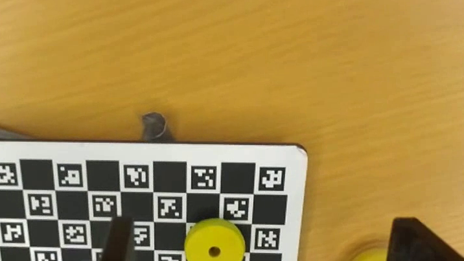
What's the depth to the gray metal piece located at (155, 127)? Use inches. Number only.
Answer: 11.2
